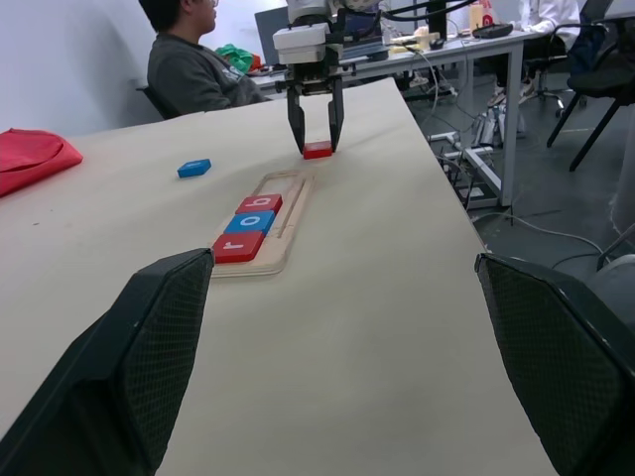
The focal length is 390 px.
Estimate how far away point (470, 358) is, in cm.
12.0
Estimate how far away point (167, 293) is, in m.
0.07
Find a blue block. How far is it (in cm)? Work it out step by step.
Location: (259, 220)
Opposite edges: (230, 223), (273, 223)
Span in the image = 273 - 230 = 43 px
Physical span: about 2.9 cm
Distance from the camera = focal length * physical span / span in the image = 390 * 2.9 / 43 = 26.3 cm
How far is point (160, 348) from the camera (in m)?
0.07
